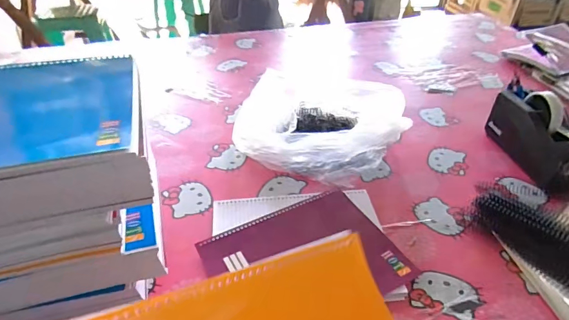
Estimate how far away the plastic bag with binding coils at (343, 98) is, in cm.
71.7
